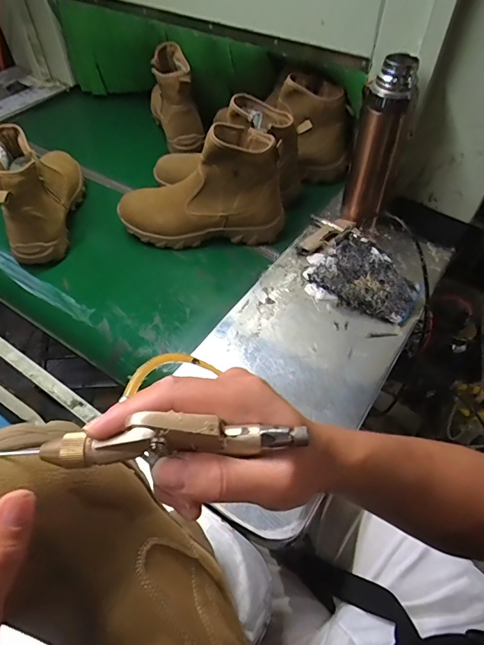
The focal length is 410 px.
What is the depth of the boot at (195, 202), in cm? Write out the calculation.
Opposite edges: (117, 207), (283, 206)
Real size: about 28.3 cm
Size in pixels = sqrt((283 - 117)^2 + (207 - 206)^2) = 166 px
Distance = focal length * real size / size in pixels = 410 * 28.3 / 166 = 69.9 cm
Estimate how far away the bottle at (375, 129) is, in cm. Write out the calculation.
Opposite edges: (398, 52), (363, 228)
Real size: about 28.7 cm
Size in pixels = sqrt((398 - 363)^2 + (228 - 52)^2) = 179 px
Distance = focal length * real size / size in pixels = 410 * 28.7 / 179 = 65.7 cm
